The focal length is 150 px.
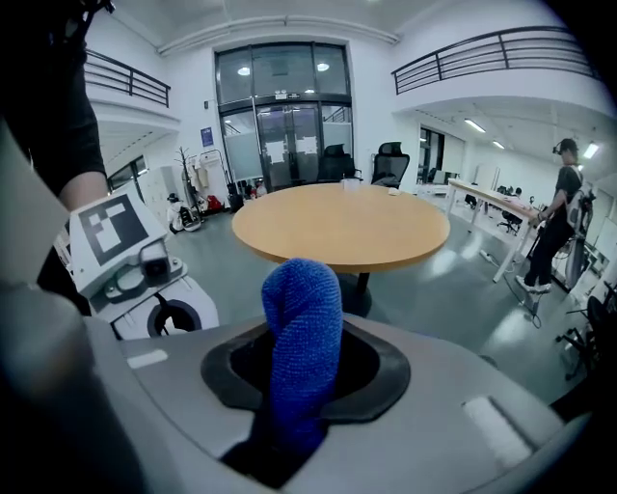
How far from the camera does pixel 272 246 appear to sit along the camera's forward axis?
0.37m

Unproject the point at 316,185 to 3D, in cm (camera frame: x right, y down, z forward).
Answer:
(5.7, -42.2, 105.5)

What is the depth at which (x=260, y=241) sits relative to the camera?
1.308 feet

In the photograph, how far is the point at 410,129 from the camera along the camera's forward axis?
10.523 ft

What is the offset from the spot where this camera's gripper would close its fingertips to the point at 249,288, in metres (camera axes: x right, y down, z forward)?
(-0.537, 0.369, 1.123)

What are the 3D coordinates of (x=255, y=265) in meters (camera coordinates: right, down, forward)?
(-0.570, 0.261, 1.492)

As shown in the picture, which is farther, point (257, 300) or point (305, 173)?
point (305, 173)

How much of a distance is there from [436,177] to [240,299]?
23.248ft

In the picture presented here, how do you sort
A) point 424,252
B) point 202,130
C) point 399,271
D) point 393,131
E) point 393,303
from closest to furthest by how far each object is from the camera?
point 424,252 → point 393,303 → point 399,271 → point 202,130 → point 393,131

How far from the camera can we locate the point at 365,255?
31.5cm

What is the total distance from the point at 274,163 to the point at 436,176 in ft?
19.56

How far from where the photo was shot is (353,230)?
0.42m

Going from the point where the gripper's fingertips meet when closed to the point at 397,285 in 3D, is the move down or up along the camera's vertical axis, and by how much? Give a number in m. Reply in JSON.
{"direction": "down", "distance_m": 0.317}

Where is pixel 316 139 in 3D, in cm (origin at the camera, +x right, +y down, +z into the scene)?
(20.3, -273.3, 341.8)

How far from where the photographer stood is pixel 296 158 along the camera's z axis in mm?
3585

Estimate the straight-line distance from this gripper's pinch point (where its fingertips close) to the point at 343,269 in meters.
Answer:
0.21

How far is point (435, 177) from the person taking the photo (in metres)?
4.33

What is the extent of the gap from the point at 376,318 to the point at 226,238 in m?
2.21

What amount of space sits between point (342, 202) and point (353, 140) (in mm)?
4020

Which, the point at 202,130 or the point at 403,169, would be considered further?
the point at 202,130

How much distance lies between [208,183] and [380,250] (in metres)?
4.10

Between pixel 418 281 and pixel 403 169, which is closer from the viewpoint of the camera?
pixel 418 281

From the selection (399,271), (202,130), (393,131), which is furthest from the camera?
(393,131)

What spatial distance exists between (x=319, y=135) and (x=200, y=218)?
143.91 inches

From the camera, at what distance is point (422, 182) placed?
4453mm

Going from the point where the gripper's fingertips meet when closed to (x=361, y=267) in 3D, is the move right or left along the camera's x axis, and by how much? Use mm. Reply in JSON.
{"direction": "right", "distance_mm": 117}

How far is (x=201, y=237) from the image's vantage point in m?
2.21
